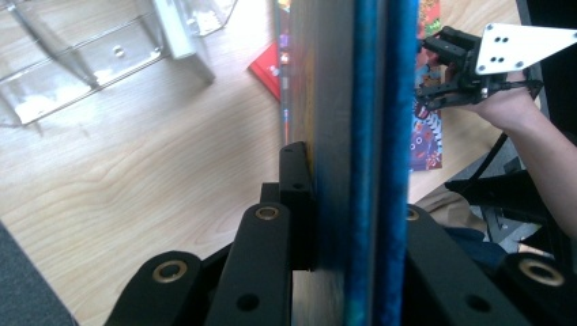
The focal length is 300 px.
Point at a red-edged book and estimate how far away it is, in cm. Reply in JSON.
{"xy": [263, 67], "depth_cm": 36.1}
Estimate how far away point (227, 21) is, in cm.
34.7
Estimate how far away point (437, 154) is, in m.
0.454
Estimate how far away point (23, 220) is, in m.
0.297
